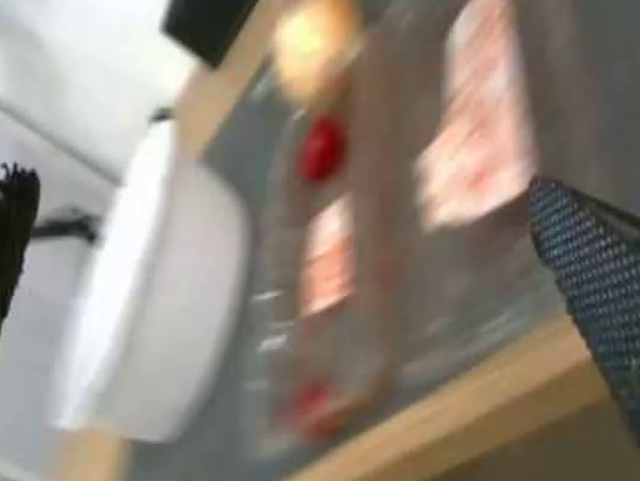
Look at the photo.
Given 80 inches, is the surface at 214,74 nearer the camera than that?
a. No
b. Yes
b.
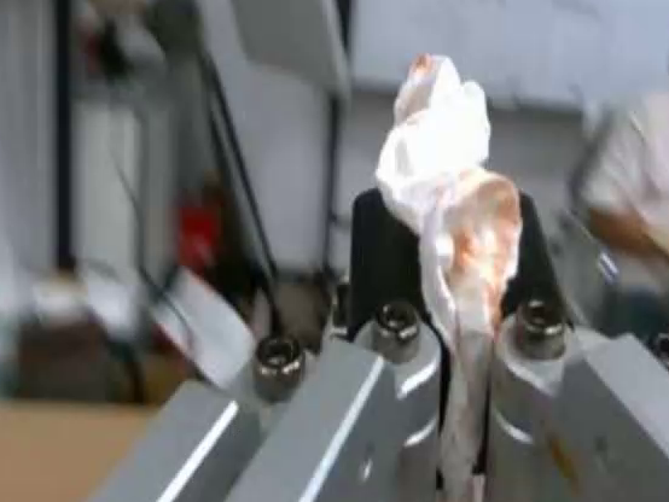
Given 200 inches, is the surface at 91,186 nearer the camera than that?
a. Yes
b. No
a.
